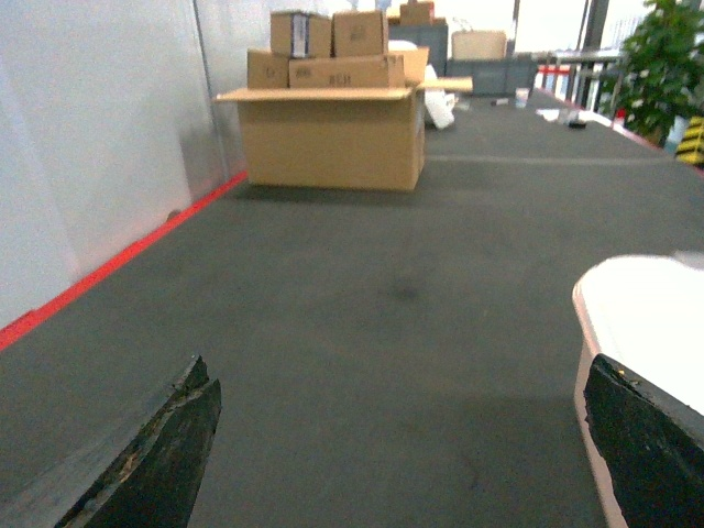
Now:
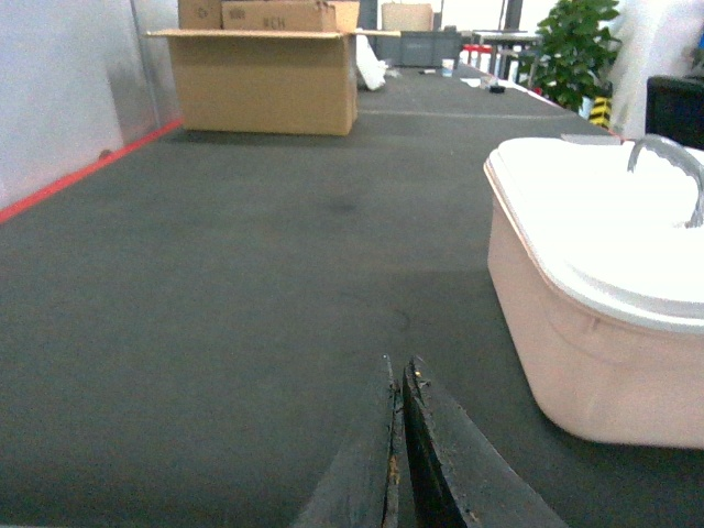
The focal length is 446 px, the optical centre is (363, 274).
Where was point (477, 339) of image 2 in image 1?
[562, 514]
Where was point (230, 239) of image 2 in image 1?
[283, 334]
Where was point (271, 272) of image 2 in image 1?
[323, 386]
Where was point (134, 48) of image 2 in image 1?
[206, 107]
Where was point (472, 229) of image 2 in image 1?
[552, 329]
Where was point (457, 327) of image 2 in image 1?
[535, 490]
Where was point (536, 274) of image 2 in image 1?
hidden
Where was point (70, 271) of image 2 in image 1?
[122, 372]
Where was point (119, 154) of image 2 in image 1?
[185, 216]
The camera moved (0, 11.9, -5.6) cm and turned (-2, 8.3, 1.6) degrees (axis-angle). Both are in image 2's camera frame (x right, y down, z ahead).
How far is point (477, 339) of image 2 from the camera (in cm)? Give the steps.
Same point in image 1: (562, 514)
Lens distortion: small
With the camera's turn undone = (562, 514) rotated by (2, -8.3, -1.6) degrees = (492, 478)
Disparity in y = 478 − 339 = 139 px
Pixels from centre = 478 − 274 = 204 px
Depth = (focal length × move down − pixels from centre × move ahead) ÷ disparity = (446 × 11.9 − 204 × (-5.6)) ÷ 139 = (5307.4 − (-1142.4)) ÷ 139 = 6449.8 ÷ 139 = 46.4 cm
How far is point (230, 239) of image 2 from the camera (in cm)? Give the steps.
Same point in image 1: (283, 334)
Lens distortion: small
With the camera's turn undone = (283, 334) rotated by (2, -8.3, -1.6) degrees = (216, 323)
Disparity in y = 323 − 239 = 84 px
Pixels from centre = 323 − 274 = 49 px
Depth = (focal length × move down − pixels from centre × move ahead) ÷ disparity = (446 × 11.9 − 49 × (-5.6)) ÷ 84 = (5307.4 − (-274.4)) ÷ 84 = 5581.8 ÷ 84 = 66.5 cm
